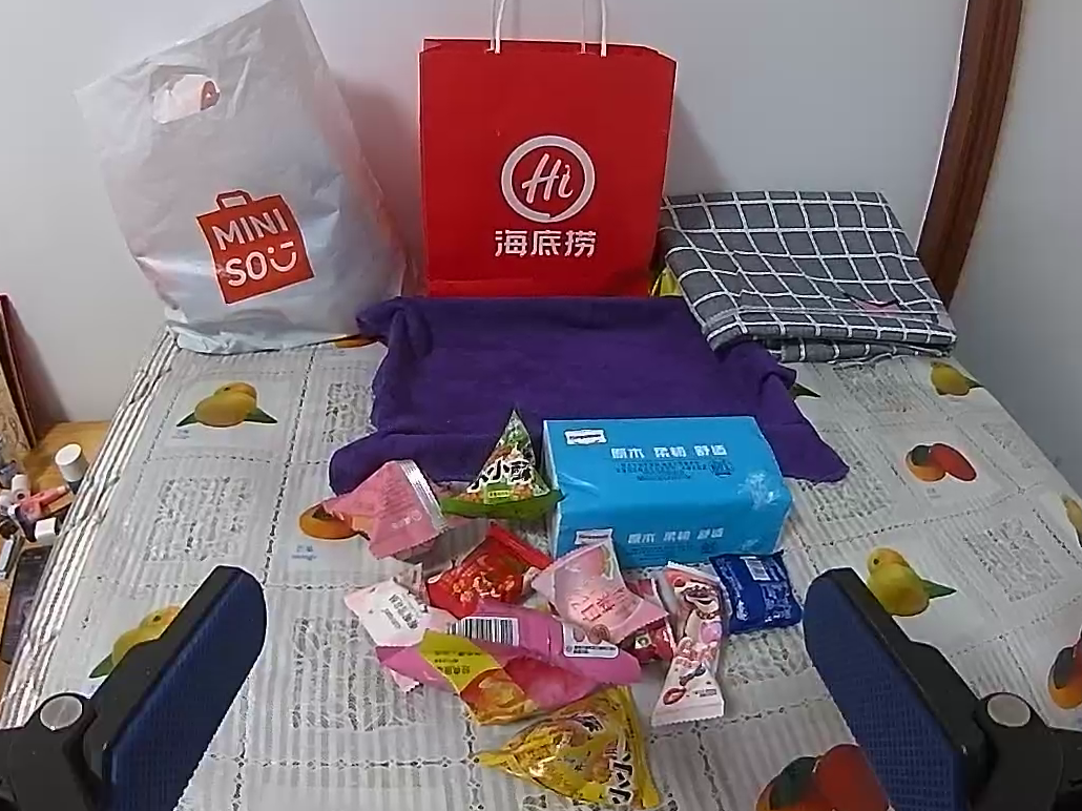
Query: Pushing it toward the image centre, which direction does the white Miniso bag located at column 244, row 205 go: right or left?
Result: right
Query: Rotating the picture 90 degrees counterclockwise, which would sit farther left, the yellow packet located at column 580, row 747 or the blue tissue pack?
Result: the blue tissue pack
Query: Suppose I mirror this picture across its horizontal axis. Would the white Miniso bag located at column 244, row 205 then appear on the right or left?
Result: left
